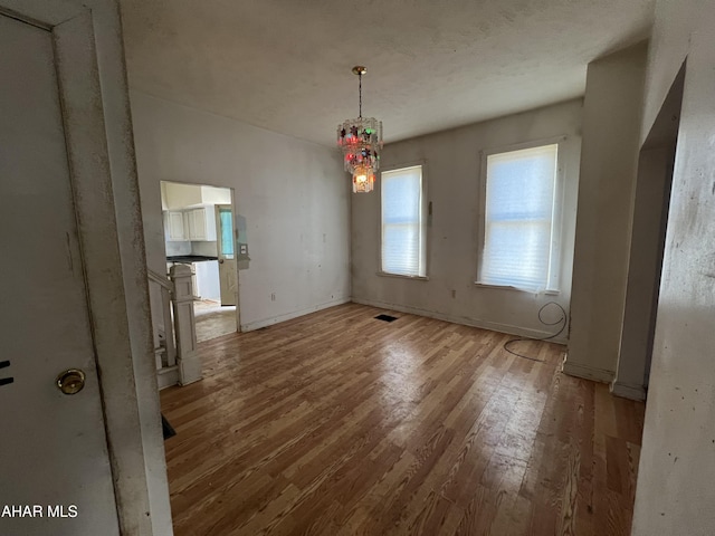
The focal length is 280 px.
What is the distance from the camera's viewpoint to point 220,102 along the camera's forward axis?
3.16m

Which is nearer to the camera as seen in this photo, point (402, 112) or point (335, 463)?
point (335, 463)

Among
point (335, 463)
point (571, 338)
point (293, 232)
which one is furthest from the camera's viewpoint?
point (293, 232)

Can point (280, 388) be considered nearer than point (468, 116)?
Yes

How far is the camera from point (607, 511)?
4.69 feet

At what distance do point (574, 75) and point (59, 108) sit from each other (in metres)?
3.71

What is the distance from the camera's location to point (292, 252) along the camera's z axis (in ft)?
15.0

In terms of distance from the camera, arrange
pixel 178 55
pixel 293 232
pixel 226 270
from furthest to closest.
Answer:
pixel 226 270
pixel 293 232
pixel 178 55

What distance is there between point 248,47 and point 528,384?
146 inches

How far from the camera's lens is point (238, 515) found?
4.66 ft

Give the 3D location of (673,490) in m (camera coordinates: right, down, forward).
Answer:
(0.79, 0.56, 0.71)

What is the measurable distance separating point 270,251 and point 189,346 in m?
1.89

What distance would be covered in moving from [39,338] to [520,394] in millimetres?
2950

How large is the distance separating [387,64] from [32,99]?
2455mm

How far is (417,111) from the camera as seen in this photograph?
3.44 meters

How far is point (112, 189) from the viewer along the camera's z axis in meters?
0.81

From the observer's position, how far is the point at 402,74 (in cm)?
262

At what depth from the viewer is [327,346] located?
3.51 metres

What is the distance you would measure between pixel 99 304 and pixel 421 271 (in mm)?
4206

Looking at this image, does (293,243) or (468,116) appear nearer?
(468,116)

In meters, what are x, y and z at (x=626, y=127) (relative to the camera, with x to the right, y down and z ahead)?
(2.26, -1.18, 2.39)

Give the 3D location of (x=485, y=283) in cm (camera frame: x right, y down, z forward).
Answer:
(180, 21, 399)

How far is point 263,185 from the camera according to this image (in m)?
4.08
